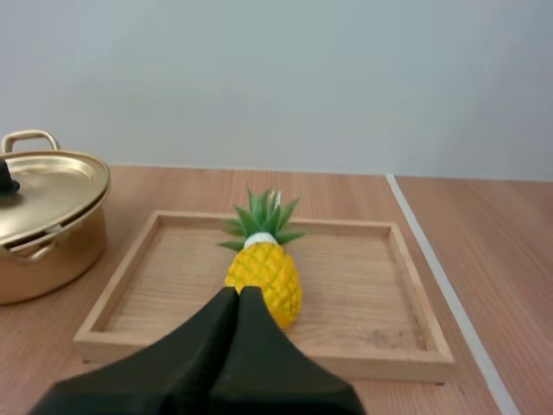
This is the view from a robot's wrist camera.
What's the as-the-crow-flies distance from the tray seen at (380,354) to the pineapple seen at (264,271), in cm? No need to be exact.
About 10 cm

Find the real distance, not the image one, between the spot at pixel (242,86) and the spot at pixel (60,243). I need it in cm. No need to be exact.
About 28 cm

How far apart, point to point, are the pot seen at (39,225) and the spot at pixel (350,97), in cm? No need to be exact.
About 36 cm

What's the 3D distance the spot at pixel (270,124) to the spot at pixel (306,287), in cm? No need to be exact.
About 25 cm

The pineapple seen at (264,271) — depth, in cm? No need to be exact.
About 23 cm

From the viewpoint of this shot, is the tray seen at (380,354) under 42 cm away?
Yes

